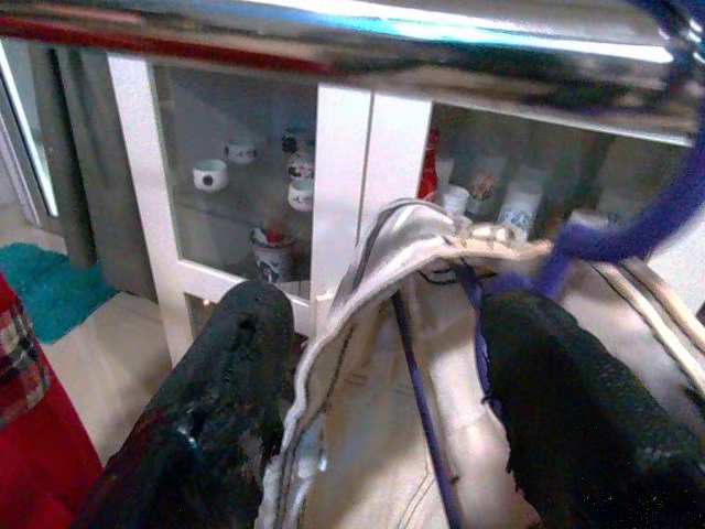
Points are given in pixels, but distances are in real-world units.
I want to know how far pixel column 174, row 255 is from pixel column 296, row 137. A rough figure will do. About 284 mm apart.
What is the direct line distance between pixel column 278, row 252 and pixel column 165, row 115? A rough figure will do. About 316 mm.
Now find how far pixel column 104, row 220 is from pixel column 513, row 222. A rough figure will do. About 939 mm apart.
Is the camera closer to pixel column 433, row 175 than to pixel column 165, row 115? Yes.
